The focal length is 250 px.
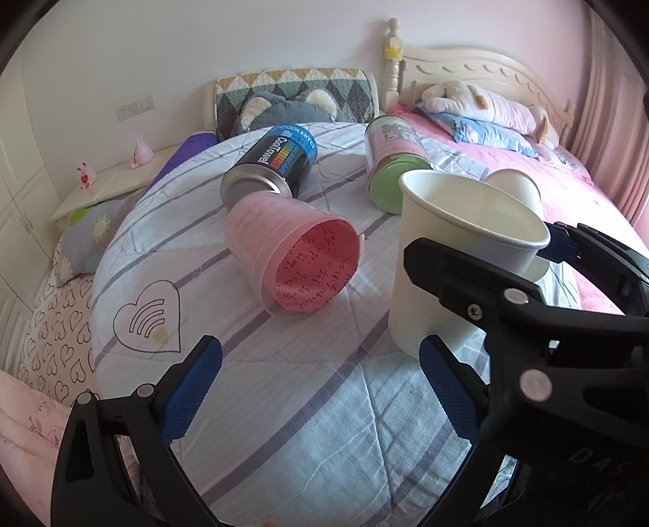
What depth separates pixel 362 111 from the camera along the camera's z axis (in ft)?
2.956

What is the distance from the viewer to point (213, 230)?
21.1cm

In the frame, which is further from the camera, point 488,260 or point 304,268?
point 304,268

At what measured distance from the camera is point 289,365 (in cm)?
13.3

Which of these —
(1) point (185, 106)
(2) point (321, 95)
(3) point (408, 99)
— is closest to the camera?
(2) point (321, 95)

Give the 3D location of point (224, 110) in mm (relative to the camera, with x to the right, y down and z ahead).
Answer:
(-392, -650, 840)

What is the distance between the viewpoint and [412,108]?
3.421ft

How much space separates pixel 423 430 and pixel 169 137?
1.460 m

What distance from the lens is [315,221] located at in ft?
0.400

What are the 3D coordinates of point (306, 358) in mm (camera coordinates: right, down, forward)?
(-7, 52, 136)

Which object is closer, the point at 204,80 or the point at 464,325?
the point at 464,325

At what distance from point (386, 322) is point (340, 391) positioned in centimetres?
5.3

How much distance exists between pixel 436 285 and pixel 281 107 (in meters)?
0.931

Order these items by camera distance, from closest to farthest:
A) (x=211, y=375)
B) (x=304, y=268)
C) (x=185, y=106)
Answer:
(x=211, y=375), (x=304, y=268), (x=185, y=106)

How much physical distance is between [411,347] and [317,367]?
5.4cm

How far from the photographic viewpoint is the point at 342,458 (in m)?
0.098

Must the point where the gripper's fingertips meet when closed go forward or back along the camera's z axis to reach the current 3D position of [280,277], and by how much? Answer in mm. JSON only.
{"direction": "forward", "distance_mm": 46}

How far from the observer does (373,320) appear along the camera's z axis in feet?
0.500

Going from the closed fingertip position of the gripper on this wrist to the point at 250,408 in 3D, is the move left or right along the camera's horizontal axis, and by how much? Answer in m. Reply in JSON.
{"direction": "left", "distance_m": 0.036}

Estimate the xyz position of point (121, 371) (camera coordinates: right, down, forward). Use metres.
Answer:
(-0.135, 0.072, 0.121)

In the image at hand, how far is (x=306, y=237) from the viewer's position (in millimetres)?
181

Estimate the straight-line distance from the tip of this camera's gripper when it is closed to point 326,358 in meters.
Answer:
0.019

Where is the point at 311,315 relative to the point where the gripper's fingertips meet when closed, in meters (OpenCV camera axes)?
(-0.004, -0.004, 0.025)

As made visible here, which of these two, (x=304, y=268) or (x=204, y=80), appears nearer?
(x=304, y=268)

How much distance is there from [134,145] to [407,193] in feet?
5.003

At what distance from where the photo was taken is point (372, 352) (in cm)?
13.8
